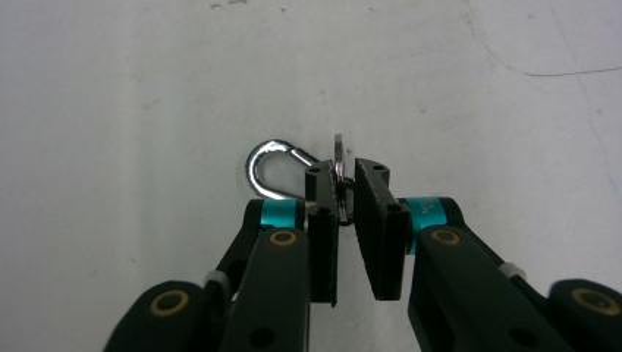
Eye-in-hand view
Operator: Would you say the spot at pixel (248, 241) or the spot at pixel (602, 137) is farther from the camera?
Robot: Looks like the spot at pixel (602, 137).
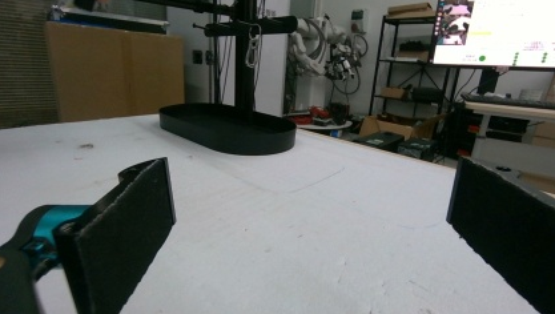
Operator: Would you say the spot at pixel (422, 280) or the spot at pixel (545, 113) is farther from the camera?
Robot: Looks like the spot at pixel (545, 113).
